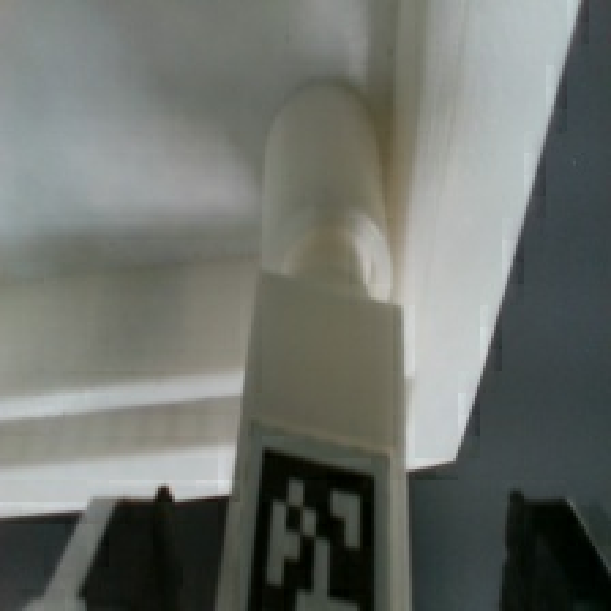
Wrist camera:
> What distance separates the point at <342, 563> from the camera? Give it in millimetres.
I'd say 73 millimetres.
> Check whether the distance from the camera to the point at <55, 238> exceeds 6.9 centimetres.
Yes
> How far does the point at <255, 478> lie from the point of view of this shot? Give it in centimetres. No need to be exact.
Looks like 8 centimetres.
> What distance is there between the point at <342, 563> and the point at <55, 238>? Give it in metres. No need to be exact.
I'd say 0.11 metres.
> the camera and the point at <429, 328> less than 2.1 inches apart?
No
